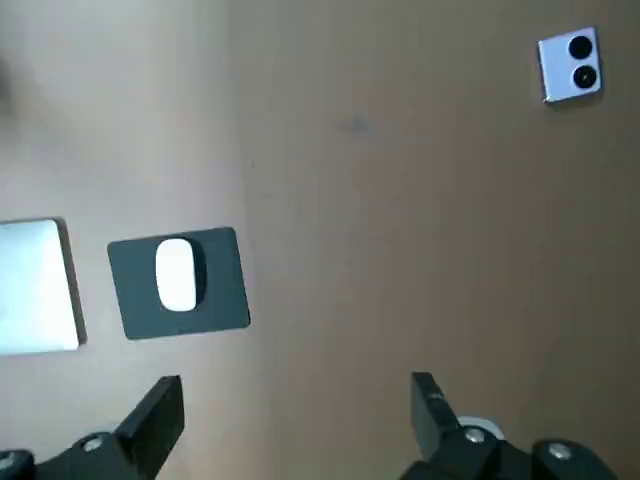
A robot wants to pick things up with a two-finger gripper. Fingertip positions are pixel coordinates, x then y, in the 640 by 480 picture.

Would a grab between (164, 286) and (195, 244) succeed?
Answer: No

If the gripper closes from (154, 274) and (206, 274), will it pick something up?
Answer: Yes

